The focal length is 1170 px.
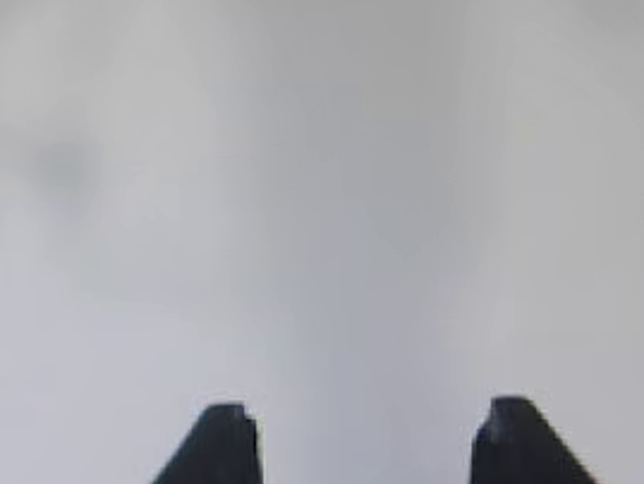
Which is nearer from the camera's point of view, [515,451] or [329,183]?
[515,451]

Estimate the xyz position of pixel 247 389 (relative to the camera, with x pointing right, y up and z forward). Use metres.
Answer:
(-0.024, -0.047, 0.383)

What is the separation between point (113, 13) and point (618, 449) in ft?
0.716

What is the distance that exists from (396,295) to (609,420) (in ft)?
0.253

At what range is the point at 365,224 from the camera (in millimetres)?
381

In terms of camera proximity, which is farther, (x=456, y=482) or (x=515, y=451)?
(x=456, y=482)

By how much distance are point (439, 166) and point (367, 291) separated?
1.84 inches

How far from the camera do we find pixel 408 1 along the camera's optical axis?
384mm

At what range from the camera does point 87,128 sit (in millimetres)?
396

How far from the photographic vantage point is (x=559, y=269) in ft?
1.220

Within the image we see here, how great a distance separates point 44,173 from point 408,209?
123 mm

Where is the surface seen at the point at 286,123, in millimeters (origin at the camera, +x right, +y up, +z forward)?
(-12, 39, 387)

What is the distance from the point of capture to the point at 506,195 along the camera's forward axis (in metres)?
0.375

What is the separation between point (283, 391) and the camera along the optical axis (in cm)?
38.1

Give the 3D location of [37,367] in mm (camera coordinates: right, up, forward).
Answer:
(-93, -41, 392)

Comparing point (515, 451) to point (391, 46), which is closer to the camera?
point (515, 451)

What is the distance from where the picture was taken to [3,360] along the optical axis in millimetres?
394

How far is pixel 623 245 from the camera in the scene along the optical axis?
37.0cm

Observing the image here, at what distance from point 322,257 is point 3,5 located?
0.459 ft

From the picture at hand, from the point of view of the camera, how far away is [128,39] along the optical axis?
0.396 m
